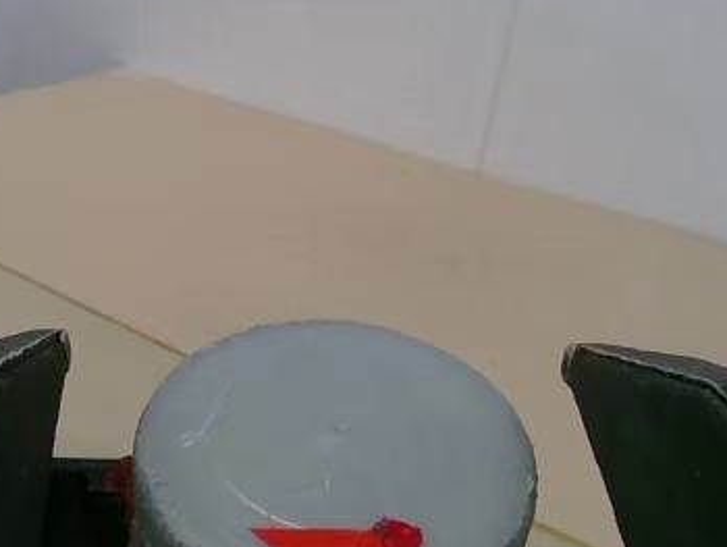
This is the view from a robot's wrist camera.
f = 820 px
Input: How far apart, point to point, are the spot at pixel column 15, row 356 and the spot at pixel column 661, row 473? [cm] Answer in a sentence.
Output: The 3D distance between the spot at pixel column 15, row 356 and the spot at pixel column 661, row 473 comes to 6.6cm.
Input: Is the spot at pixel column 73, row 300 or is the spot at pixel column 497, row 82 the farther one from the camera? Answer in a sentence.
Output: Out of the spot at pixel column 73, row 300 and the spot at pixel column 497, row 82, the one further from the camera is the spot at pixel column 497, row 82.
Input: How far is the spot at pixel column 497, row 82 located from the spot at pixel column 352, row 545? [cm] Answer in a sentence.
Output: The spot at pixel column 497, row 82 and the spot at pixel column 352, row 545 are 65.5cm apart.
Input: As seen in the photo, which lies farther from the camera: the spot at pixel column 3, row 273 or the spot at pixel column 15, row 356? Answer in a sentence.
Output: Checking the spot at pixel column 3, row 273 against the spot at pixel column 15, row 356, the farther from the camera turns out to be the spot at pixel column 3, row 273.
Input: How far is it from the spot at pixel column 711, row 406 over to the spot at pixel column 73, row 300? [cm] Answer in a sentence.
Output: The distance from the spot at pixel column 711, row 406 to the spot at pixel column 73, row 300 is 38.7cm.
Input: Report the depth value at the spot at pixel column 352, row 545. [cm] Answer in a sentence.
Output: From the viewpoint of this photo, the spot at pixel column 352, row 545 is 7.5cm away.
